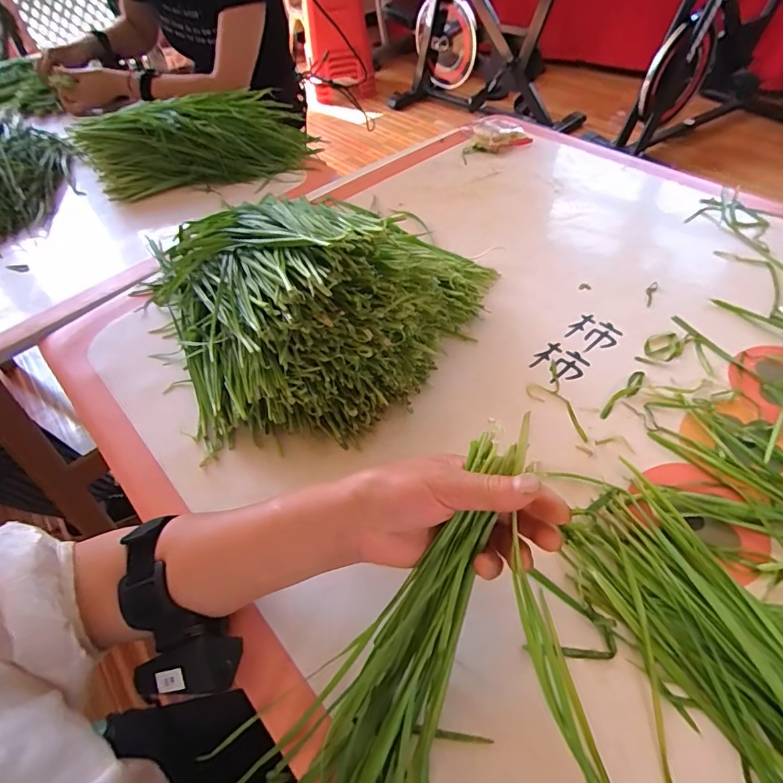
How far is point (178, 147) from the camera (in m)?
0.71
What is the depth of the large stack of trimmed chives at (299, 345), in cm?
46.1
